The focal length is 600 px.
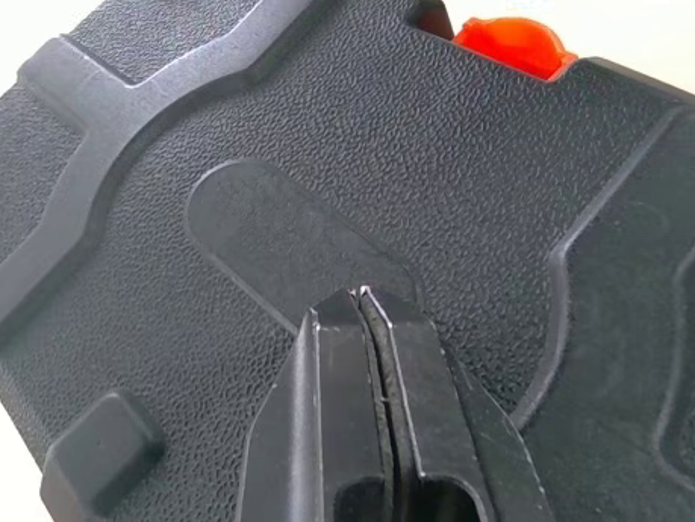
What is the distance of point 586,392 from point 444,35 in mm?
89

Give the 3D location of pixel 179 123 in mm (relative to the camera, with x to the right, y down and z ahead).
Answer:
(-40, -32, 139)

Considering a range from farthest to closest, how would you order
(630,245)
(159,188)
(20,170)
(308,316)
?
1. (20,170)
2. (159,188)
3. (630,245)
4. (308,316)

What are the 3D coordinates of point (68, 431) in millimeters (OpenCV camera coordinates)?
(-54, 33, 111)

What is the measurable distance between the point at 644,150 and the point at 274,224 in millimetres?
69

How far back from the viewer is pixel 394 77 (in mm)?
131

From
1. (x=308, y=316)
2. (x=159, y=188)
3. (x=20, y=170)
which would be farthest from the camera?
(x=20, y=170)

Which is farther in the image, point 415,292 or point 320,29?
point 320,29

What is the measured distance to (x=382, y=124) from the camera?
0.412 feet

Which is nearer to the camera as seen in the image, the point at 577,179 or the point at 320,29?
the point at 577,179

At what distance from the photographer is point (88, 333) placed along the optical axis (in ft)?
0.404

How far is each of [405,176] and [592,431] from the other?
0.186 feet

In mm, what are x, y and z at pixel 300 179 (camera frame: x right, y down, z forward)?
(-10, -17, 124)

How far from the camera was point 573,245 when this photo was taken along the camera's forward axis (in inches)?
4.10

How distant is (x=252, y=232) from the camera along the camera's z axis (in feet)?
0.395

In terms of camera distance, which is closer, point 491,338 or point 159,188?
point 491,338

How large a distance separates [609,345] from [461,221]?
33mm

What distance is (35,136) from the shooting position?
0.514 feet

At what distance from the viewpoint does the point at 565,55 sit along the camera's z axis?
128 millimetres

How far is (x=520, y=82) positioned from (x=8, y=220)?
4.94 inches

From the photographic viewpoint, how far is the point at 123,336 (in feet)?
0.393

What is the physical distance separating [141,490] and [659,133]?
0.372ft

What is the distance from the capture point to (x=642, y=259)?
101 mm
